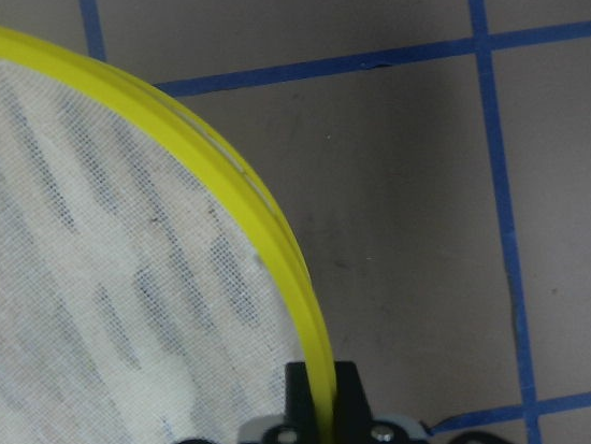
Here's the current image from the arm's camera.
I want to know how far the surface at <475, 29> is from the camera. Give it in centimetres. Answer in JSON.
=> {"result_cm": 30.7}
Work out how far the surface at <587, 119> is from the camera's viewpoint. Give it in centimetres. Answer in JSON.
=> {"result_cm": 31.4}
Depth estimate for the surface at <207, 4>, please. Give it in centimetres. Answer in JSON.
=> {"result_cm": 29.8}
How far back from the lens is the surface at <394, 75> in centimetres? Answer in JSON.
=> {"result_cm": 30.7}
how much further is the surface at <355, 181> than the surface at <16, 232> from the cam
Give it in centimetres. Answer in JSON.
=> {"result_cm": 15.2}
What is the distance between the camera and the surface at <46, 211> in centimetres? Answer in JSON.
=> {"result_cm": 15.7}
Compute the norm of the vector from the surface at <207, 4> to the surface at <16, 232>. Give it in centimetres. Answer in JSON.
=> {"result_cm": 19.7}
